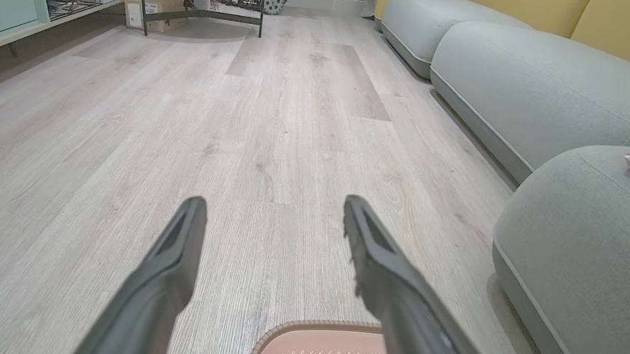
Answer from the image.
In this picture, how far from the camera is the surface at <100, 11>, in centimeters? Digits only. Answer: 215.4
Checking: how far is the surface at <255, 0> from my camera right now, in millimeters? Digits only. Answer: 3049
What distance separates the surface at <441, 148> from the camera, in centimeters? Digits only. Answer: 131.5
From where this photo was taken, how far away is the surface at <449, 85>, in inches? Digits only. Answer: 62.0
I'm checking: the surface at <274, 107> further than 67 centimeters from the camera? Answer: Yep.
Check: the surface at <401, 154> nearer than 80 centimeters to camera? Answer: Nope.
